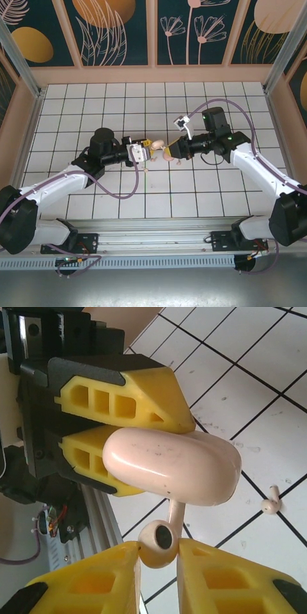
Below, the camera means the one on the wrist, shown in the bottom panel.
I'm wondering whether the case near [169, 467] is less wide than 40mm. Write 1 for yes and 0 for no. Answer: 1
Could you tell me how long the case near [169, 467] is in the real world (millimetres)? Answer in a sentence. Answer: I make the case near [169, 467] about 50mm.
